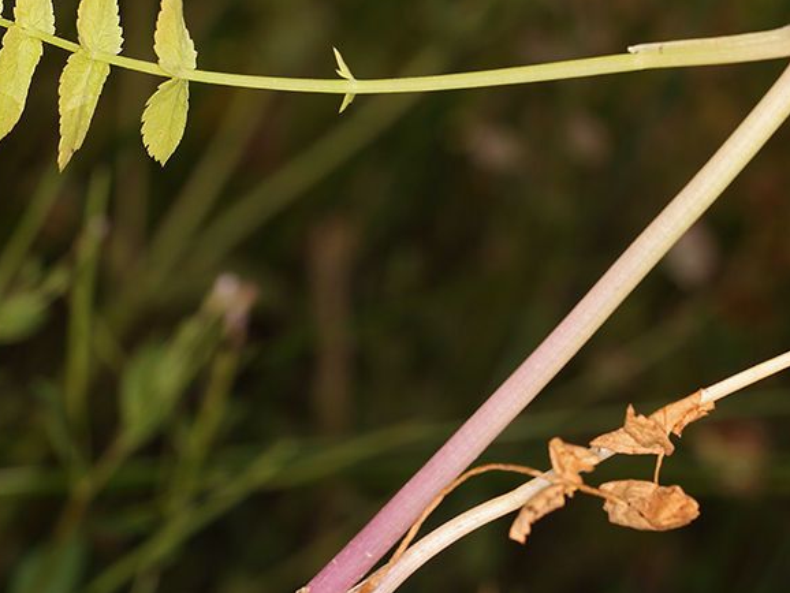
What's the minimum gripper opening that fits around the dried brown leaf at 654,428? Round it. 1 cm.
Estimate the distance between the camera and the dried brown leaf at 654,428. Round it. 43 cm.
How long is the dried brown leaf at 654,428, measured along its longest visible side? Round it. 2 cm.
